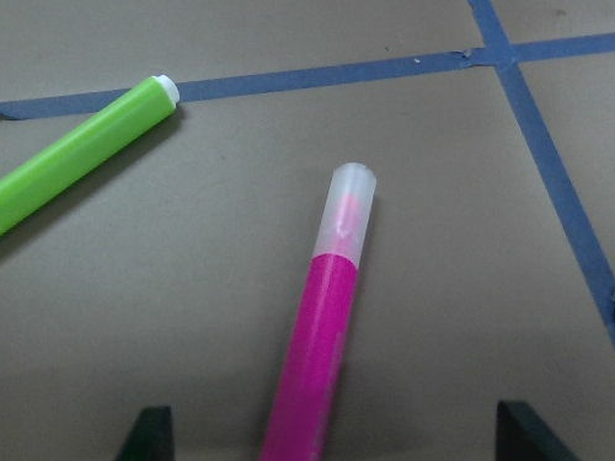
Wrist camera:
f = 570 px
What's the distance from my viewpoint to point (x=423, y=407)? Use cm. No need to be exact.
17 centimeters
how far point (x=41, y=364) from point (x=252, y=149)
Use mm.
103 millimeters
